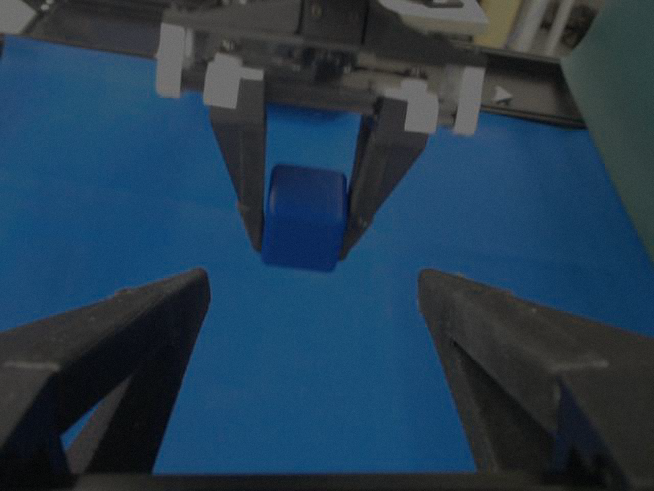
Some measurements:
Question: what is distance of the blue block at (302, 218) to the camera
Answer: about 25.5 cm

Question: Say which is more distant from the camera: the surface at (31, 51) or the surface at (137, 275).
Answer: the surface at (31, 51)

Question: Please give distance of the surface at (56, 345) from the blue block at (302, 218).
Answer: about 17.1 cm

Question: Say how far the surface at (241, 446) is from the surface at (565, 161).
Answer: about 50.0 cm

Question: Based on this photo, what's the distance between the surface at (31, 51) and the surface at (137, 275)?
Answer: about 34.8 cm

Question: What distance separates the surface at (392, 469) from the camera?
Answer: about 42.0 cm

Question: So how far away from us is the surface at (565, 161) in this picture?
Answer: about 72.9 cm

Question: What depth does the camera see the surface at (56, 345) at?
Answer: about 8.9 cm

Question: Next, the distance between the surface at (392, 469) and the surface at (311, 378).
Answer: about 8.2 cm

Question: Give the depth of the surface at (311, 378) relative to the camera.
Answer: about 46.0 cm

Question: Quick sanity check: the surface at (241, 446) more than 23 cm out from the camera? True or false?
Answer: true

